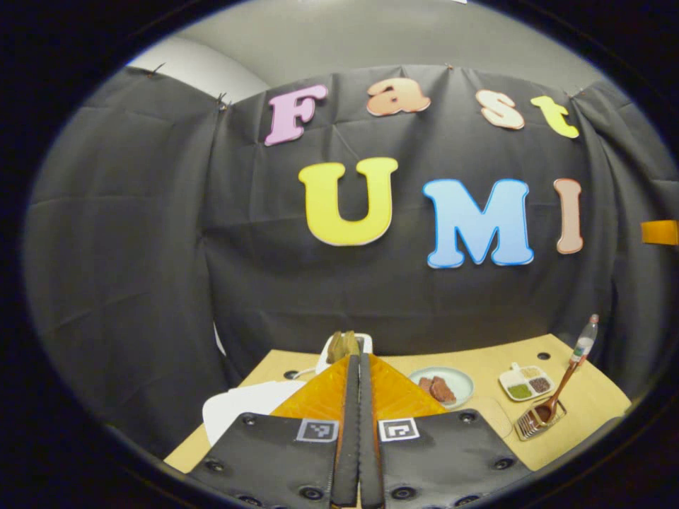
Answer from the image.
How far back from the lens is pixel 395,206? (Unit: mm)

roughly 692 mm

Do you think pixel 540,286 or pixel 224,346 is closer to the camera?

pixel 540,286

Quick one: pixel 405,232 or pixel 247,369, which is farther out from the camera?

pixel 247,369

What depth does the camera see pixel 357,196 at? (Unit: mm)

roughly 747 mm

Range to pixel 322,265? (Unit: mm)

roughly 780 mm

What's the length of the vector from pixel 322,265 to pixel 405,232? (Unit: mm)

roughly 309 mm

